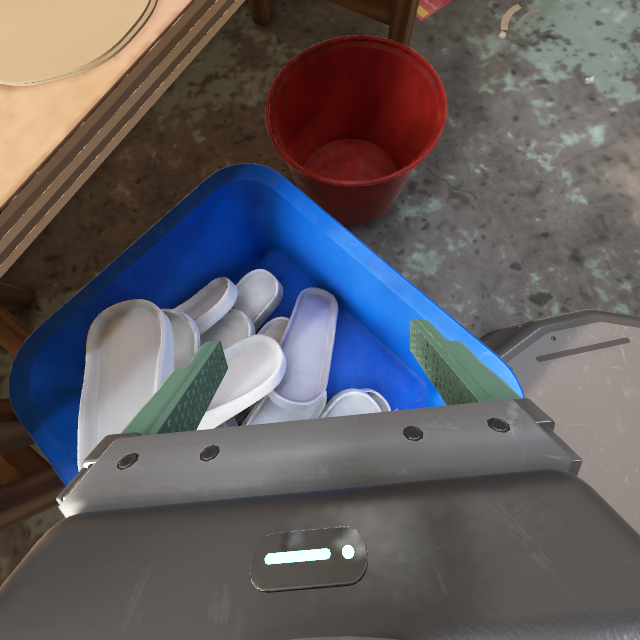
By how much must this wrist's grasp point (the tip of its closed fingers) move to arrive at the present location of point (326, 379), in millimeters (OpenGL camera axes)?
(12, -81, -274)

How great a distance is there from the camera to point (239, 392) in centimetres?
38.1

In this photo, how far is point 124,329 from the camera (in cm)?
37.5

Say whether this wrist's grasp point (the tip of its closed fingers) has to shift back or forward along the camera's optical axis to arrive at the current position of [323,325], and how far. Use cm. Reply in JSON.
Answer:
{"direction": "forward", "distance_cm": 33.8}

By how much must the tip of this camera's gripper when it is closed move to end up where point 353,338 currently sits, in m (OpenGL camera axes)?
(0.071, -0.023, -0.398)

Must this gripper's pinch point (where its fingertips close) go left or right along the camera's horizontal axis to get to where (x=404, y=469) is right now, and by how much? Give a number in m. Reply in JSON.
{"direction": "right", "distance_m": 0.020}

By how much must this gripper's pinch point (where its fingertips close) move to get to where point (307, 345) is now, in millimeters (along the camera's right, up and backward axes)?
(-20, -30, -312)

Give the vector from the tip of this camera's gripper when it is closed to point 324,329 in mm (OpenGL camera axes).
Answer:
(10, -2, -334)

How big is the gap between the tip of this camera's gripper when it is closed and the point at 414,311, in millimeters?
245

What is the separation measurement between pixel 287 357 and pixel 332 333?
9.0 centimetres

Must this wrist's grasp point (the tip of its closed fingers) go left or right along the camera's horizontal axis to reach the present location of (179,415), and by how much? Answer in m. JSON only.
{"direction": "left", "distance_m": 0.055}

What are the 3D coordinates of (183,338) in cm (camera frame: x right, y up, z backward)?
(-21.7, -2.9, -43.3)

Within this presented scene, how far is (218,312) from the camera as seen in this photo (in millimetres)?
471

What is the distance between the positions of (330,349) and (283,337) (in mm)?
83

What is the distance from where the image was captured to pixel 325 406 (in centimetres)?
48.4

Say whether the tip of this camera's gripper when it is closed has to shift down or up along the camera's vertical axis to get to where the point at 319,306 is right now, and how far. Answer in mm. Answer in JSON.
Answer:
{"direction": "up", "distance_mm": 41}

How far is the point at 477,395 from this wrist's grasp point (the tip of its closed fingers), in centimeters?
9.0

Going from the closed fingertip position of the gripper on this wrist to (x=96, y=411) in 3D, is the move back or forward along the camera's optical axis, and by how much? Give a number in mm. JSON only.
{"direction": "forward", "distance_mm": 141}

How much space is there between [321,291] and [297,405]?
23.7 cm

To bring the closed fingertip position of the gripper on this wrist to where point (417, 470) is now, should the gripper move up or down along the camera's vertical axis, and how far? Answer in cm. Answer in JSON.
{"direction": "down", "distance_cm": 1.7}
